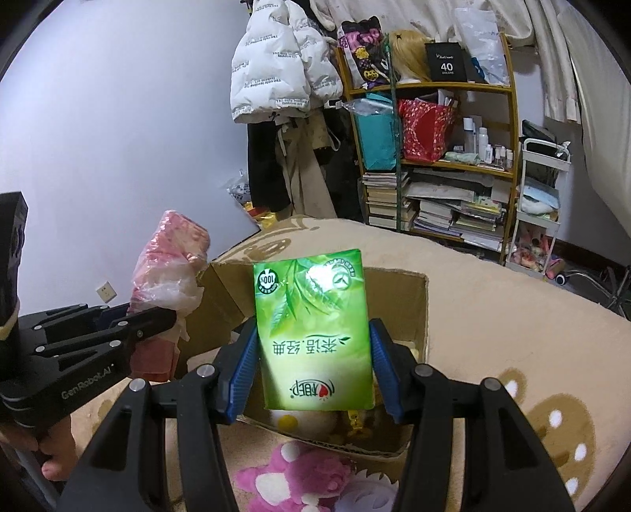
What depth does the camera see the surface at [113, 214] at?
=> 82.9 centimeters or so.
Say the depth of the surface at [135, 418].
=> Roughly 4.5 centimeters.
which one is more distant the surface at [225, 160] or the surface at [266, 229]
=> It would be the surface at [225, 160].
Tell me the depth offset from the surface at [306, 452] to the surface at [397, 208].
=> About 75.8 centimeters.
